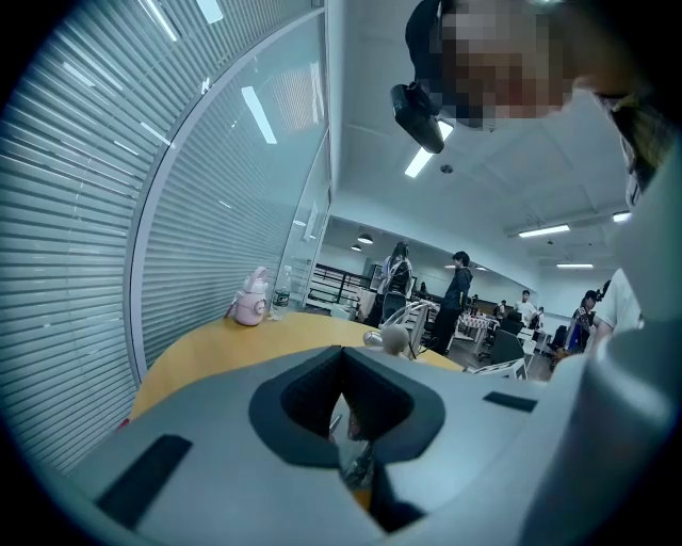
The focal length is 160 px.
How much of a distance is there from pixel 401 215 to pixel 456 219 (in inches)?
62.53

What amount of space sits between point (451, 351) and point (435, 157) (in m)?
3.995

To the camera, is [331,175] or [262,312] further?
[331,175]

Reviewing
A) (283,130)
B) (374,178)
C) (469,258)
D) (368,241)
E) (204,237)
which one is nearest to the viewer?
(204,237)

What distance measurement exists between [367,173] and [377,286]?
2.659m

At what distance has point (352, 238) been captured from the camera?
4.880m

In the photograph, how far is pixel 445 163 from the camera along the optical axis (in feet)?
8.440

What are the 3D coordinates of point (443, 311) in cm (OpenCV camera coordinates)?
(142.8, 57.8, 197.9)

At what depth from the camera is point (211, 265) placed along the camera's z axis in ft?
1.755

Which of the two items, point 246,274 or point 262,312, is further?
point 246,274

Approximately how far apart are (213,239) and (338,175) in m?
2.915

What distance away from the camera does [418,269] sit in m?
4.540

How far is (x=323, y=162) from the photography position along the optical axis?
1.661 m

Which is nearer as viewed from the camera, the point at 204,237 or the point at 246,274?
the point at 204,237

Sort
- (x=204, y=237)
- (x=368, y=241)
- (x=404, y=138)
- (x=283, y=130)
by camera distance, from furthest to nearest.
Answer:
(x=368, y=241)
(x=404, y=138)
(x=283, y=130)
(x=204, y=237)

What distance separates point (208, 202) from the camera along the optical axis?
0.429 meters

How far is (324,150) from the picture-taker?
5.015ft

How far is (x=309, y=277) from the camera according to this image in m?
3.246

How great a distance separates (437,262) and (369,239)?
2.239 m

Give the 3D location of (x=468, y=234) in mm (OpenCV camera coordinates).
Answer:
(3379, -967, 3569)

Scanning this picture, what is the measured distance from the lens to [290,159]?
2.927 ft

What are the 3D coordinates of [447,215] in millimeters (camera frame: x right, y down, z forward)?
(2683, -1381, 3532)

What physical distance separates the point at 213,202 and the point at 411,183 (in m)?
4.172
